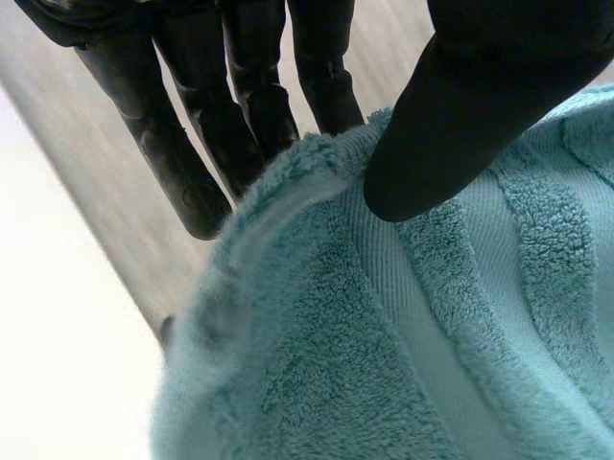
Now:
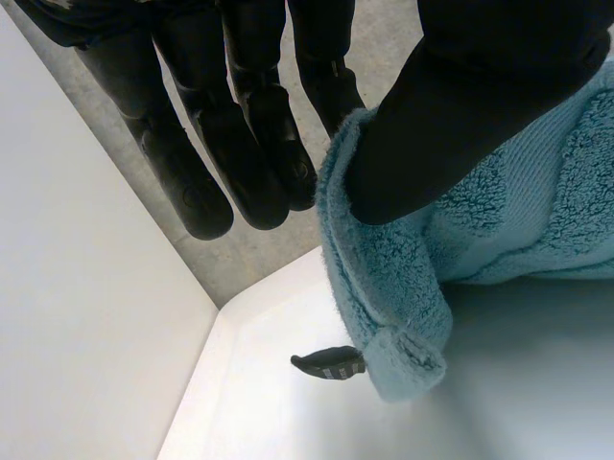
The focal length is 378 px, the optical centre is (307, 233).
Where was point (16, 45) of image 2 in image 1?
[49, 183]
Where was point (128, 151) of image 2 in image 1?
[134, 270]
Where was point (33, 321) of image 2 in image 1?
out of view
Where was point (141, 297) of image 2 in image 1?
[143, 420]
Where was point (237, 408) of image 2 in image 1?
out of view
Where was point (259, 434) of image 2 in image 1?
out of view
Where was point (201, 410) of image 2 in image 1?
out of view
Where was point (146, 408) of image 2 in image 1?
out of view
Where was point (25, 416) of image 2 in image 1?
out of view
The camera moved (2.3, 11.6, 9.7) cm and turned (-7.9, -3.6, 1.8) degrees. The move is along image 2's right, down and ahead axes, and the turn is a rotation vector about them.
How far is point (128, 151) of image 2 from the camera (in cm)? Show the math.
Match in image 1: (134, 270)
Lens distortion: small
With the camera's turn undone = (134, 270) rotated by (7.9, 3.6, -1.8) degrees = (163, 222)
Shift in y = 222 − 151 = 71 px
Pixels from centre = 222 − 233 = -11 px
Depth = (focal length × move down − pixels from centre × move ahead) ÷ shift = (378 × 11.6 − (-11) × 9.7) ÷ 71 = (4384.8 − (-106.7)) ÷ 71 = 4491.5 ÷ 71 = 63.3 cm
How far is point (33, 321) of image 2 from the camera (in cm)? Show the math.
Match in image 1: out of view, so can't triangulate
Depth ≈ 32.3 cm
